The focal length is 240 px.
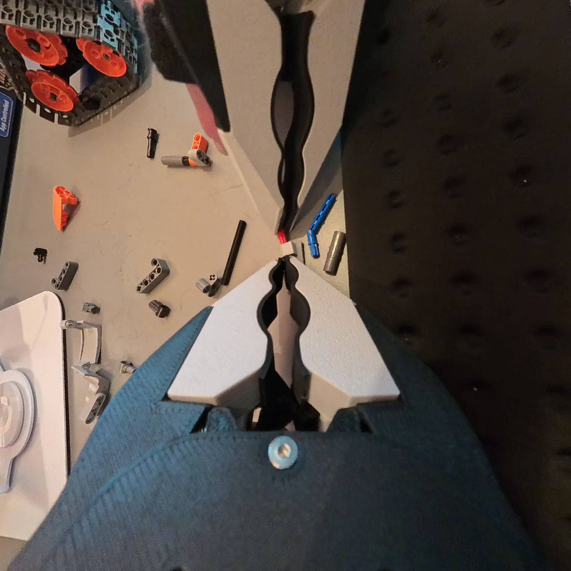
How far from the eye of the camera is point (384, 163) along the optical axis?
0.119 meters

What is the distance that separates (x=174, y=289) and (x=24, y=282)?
0.226 m

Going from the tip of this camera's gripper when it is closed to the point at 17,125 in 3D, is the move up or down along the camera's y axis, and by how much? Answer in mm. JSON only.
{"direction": "up", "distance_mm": 194}

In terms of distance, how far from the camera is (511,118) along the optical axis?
101 millimetres

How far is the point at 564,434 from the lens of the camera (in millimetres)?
85

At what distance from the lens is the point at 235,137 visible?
0.099 metres

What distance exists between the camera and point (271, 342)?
0.260 ft

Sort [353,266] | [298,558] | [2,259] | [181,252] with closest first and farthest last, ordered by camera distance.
1. [298,558]
2. [353,266]
3. [181,252]
4. [2,259]

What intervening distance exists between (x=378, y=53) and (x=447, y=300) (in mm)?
130

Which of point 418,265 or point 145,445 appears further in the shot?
point 418,265

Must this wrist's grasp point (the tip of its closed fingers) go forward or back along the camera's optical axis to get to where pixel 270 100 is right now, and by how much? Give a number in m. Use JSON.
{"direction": "back", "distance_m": 0.055}

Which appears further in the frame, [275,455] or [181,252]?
[181,252]

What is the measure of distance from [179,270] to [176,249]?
1.8 cm

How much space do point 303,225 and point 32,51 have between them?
0.924 feet

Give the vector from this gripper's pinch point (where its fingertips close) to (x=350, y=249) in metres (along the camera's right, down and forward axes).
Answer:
(0.035, -0.004, -0.023)

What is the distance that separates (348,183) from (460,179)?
0.167ft

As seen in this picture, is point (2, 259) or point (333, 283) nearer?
point (333, 283)

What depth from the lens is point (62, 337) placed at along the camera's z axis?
0.761 feet

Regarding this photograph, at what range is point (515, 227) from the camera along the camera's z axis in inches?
3.81

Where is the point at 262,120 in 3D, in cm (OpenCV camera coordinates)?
(-1.0, -6.8, 9.9)

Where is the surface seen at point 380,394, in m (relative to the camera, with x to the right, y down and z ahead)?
(0.025, 0.029, 0.064)

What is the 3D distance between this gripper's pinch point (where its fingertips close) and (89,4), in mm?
265

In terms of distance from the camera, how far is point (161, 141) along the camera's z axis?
8.31 inches

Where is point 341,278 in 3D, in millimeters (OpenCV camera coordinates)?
(33, -4, 141)

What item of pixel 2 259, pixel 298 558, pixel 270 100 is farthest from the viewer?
pixel 2 259

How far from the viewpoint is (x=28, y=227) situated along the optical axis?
0.921 ft

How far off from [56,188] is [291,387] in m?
0.299
